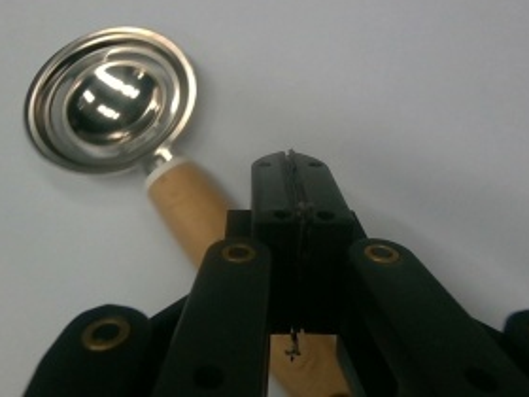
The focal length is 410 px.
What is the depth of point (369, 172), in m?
0.164
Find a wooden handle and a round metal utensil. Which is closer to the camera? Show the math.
Wooden handle: pixel (191, 203), depth ≈ 14.3 cm
Round metal utensil: pixel (110, 99), depth ≈ 17.5 cm
Compare the depths: 14.3 < 17.5
Closer: wooden handle
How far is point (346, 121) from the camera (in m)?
0.174
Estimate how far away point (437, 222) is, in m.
0.154
